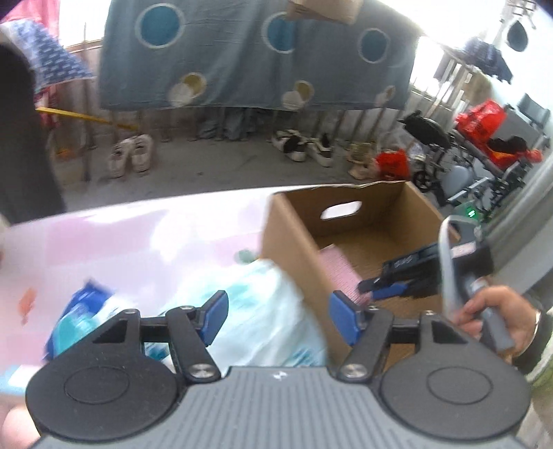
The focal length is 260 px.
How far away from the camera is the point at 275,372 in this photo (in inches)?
2.36

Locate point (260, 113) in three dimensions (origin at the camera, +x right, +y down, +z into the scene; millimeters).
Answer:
(-119, -679, 1326)

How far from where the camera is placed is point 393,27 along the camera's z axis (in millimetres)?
974

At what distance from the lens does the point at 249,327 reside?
0.21 m

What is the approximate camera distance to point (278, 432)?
0.04 m

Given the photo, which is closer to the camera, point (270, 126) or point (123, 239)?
point (123, 239)

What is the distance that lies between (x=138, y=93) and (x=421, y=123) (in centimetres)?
137.2

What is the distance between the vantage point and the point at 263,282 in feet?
0.83

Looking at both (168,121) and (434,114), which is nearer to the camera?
(168,121)

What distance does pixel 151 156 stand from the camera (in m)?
1.12

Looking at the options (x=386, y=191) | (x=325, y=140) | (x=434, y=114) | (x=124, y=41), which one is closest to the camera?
(x=386, y=191)

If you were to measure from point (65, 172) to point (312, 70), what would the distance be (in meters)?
1.39

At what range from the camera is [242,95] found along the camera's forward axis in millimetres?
1153

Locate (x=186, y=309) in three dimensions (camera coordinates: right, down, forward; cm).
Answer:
(-3.8, 3.0, 9.6)

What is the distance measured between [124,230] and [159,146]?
1048mm

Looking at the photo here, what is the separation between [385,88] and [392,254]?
1318 millimetres

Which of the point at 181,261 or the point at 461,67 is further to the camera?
the point at 461,67

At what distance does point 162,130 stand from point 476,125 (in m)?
1.80

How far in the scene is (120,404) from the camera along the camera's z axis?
4.1 cm

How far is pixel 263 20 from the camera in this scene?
869mm

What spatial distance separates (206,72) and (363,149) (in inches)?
39.36

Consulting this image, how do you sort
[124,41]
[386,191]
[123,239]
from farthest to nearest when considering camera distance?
[124,41] > [386,191] > [123,239]

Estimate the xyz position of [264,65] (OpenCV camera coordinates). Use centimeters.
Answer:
(-8.1, -82.0, 105.0)
